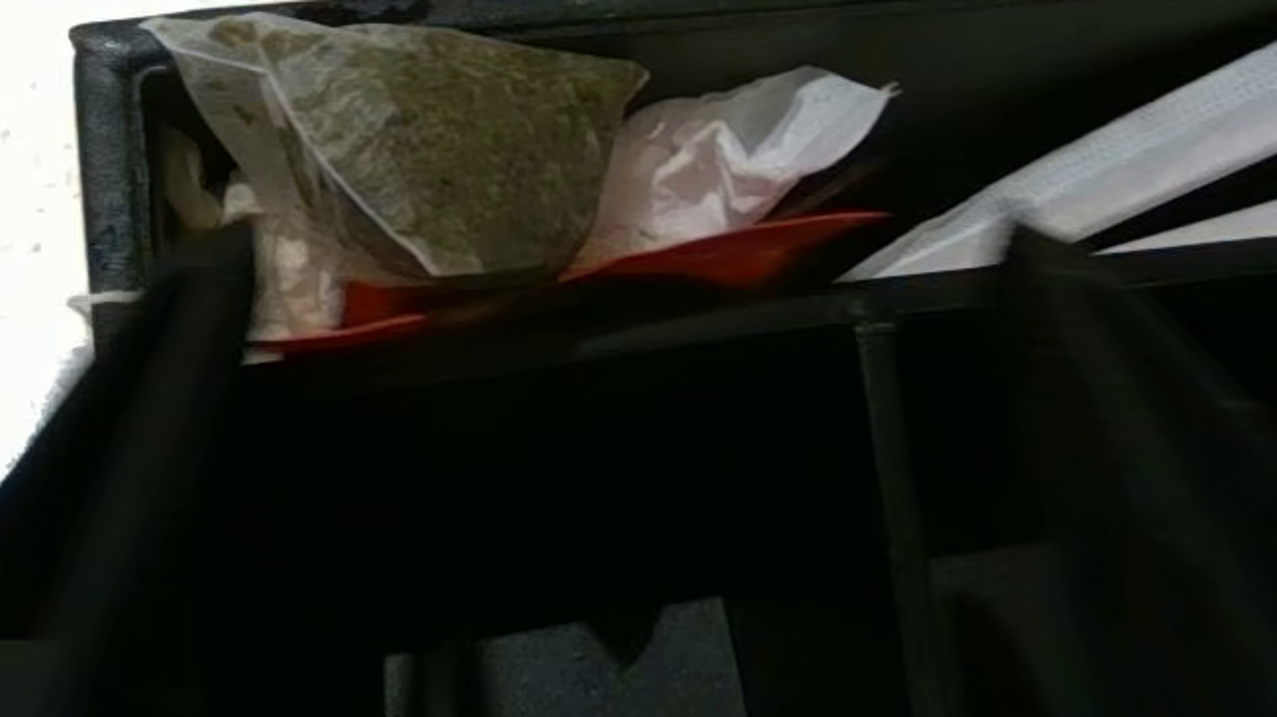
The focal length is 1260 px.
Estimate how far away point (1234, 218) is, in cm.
15.4
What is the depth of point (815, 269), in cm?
14.7
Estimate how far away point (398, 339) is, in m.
0.130
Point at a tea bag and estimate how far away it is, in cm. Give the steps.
Pixel: (418, 136)
Opposite edges: (375, 280), (396, 26)
Span in the image = sqrt((396 - 375)**2 + (280 - 26)**2) = 255 px
Actual span ~ 2.5 cm
Depth = focal length * actual span / span in the image = 1260 * 2.5 / 255 = 12.4 cm
